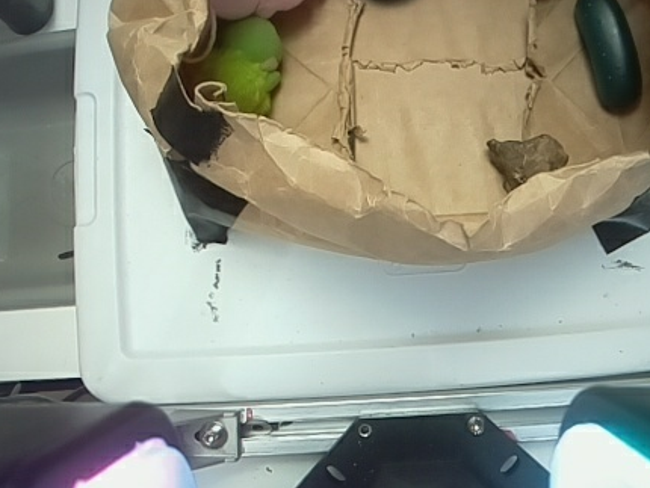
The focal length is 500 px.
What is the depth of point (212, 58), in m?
0.268
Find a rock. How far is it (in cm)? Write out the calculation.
Position in the image: (526, 157)
Opposite edges: (495, 167), (555, 140)
Size in the image = sqrt((555 - 495)^2 + (167 - 140)^2) = 66 px
Real size: about 3.4 cm
Depth = focal length * real size / size in the image = 500 * 3.4 / 66 = 25.8 cm
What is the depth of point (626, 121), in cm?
28.7
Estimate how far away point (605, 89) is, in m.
0.283
